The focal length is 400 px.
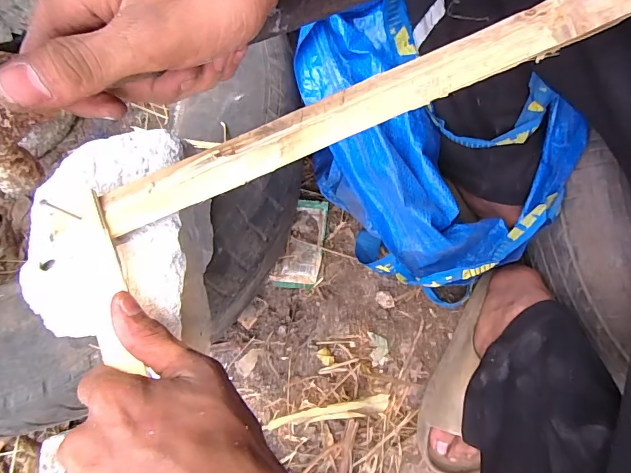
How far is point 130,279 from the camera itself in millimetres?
250

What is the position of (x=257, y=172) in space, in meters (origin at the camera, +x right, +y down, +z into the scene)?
(-0.036, -0.039, 0.246)

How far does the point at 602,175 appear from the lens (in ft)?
1.362

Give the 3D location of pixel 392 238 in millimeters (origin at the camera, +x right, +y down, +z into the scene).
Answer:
(87, 3, 454)

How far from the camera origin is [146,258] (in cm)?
25.5

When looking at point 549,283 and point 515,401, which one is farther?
point 549,283

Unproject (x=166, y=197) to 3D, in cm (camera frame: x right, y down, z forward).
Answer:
(-9.1, -2.4, 24.6)

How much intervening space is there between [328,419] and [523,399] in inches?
9.31

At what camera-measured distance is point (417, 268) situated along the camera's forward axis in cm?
47.0

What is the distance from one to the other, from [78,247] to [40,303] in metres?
0.046

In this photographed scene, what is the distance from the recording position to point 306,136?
24.4cm

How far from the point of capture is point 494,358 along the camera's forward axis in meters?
0.432

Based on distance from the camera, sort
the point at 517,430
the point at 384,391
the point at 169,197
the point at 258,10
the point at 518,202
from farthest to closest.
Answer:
1. the point at 384,391
2. the point at 518,202
3. the point at 517,430
4. the point at 169,197
5. the point at 258,10

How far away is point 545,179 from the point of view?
0.458 metres

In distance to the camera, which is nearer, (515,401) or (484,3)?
(484,3)

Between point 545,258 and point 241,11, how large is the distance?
0.460m

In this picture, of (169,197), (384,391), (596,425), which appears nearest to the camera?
(169,197)

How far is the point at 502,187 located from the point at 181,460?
1.410 ft

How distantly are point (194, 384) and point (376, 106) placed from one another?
0.612 feet

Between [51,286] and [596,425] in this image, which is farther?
[596,425]

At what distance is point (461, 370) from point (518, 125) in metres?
0.280

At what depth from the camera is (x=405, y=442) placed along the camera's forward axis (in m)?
0.504

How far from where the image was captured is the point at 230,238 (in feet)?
1.129
